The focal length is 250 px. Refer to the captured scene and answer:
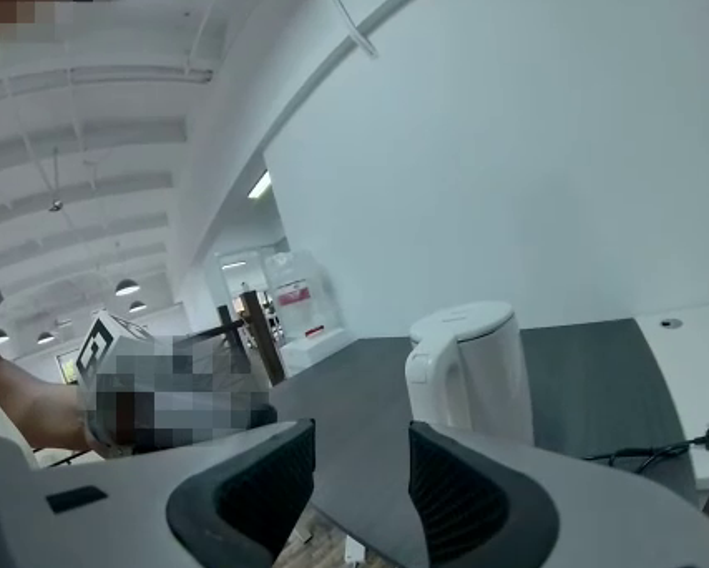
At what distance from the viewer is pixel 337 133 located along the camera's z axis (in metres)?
1.11

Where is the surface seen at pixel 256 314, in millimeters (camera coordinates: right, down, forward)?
(-1022, 315, 2491)

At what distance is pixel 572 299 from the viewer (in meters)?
0.64

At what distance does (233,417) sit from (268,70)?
1919 millimetres

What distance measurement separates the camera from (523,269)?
72.6cm

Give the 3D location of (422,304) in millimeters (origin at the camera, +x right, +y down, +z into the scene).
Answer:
(286, 86, 1023)

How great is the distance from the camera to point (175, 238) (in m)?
4.14

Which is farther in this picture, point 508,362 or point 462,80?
point 462,80

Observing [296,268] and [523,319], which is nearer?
[523,319]

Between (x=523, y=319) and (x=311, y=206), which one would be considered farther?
(x=311, y=206)

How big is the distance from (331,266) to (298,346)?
46.2cm

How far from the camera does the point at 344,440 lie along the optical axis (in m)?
0.50

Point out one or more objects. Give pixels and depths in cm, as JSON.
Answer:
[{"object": "kettle", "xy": [470, 371], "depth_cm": 23.7}]

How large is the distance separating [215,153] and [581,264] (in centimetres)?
272.3

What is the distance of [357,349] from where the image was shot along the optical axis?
3.789 ft

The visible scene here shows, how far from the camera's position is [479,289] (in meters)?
0.84

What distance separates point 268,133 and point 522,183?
1.46m

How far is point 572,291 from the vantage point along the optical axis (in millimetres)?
632
